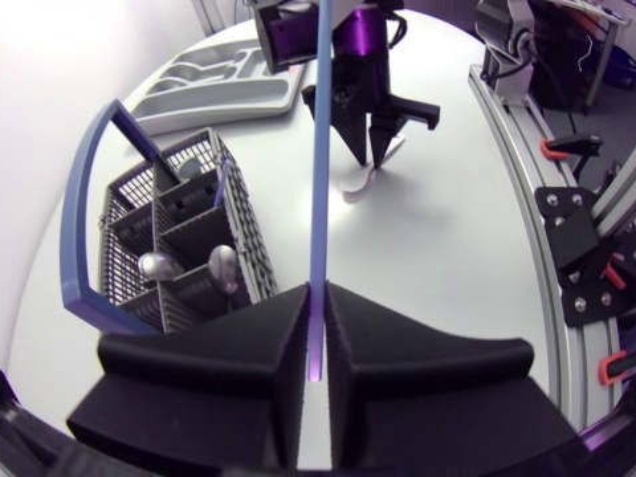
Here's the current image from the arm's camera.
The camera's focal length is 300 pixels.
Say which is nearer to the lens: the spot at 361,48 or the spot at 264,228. The spot at 361,48.
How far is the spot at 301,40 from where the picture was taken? 204 millimetres.
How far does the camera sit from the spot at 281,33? 194 millimetres.
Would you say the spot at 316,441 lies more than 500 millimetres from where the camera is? No.
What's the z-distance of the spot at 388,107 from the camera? 278 millimetres.
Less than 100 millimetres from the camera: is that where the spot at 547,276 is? No.
